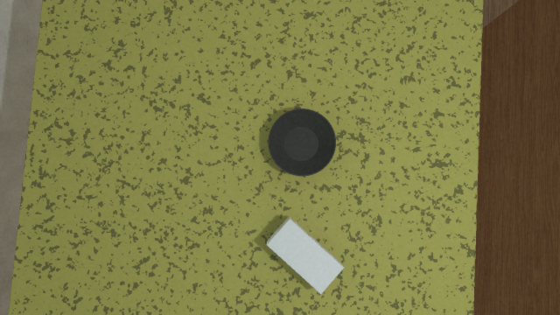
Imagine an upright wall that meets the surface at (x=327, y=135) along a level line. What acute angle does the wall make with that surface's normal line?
49°

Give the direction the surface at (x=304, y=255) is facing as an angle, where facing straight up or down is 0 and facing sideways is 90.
0°

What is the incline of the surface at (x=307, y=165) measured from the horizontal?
46°

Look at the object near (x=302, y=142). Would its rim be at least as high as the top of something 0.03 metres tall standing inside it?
no

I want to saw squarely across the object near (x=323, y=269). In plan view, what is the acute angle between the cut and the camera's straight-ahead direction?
42°

